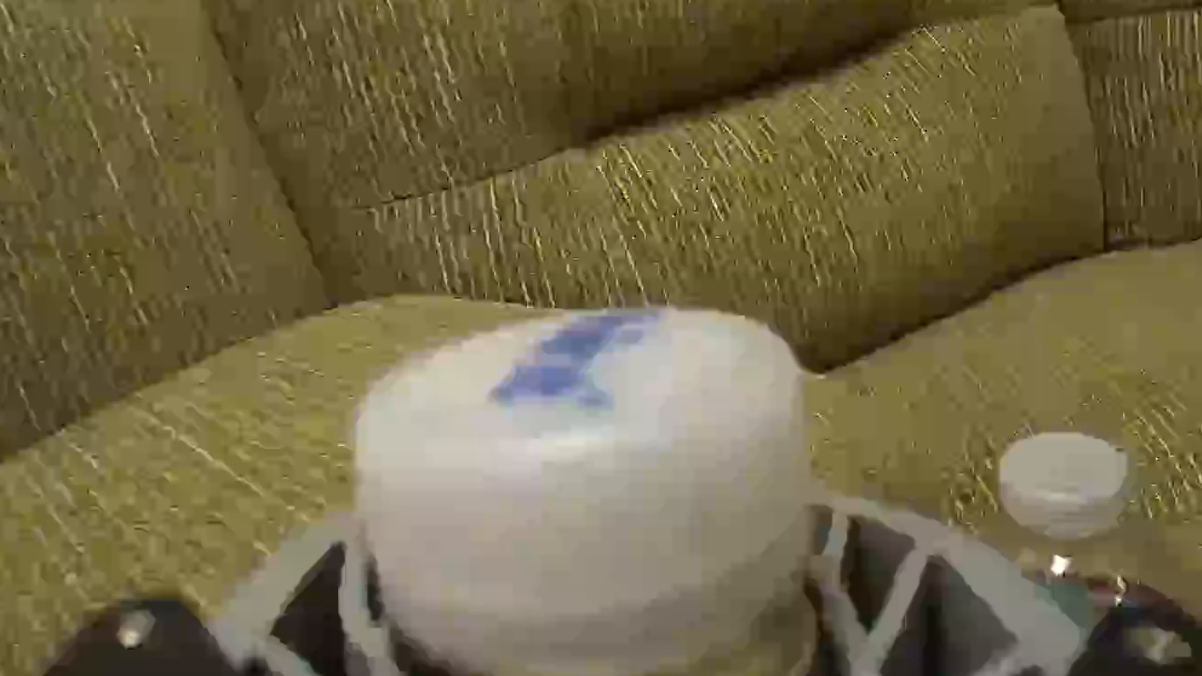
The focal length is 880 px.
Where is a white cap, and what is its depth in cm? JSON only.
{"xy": [1057, 482], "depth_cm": 18.1}
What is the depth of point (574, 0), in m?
0.58
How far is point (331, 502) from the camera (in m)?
0.27
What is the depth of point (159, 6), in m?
0.55
